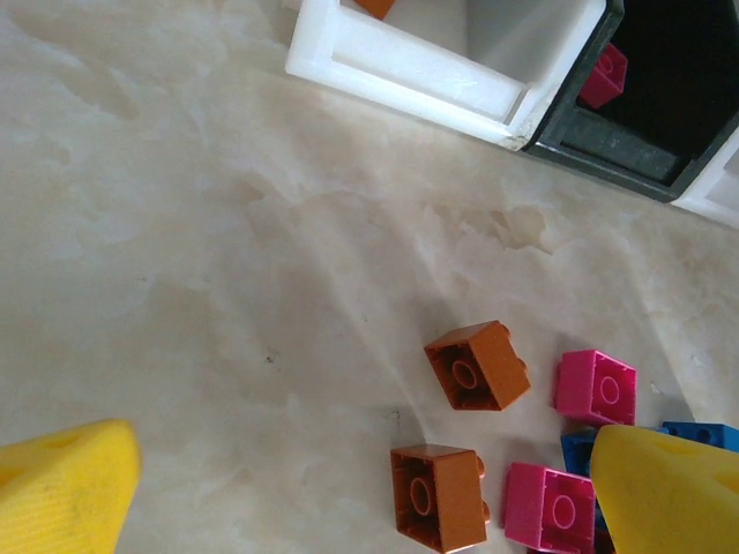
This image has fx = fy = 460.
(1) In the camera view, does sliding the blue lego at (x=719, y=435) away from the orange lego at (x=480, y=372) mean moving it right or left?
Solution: right
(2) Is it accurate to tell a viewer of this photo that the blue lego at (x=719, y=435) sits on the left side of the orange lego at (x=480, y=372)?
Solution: no
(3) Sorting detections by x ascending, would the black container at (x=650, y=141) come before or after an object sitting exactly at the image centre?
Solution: after
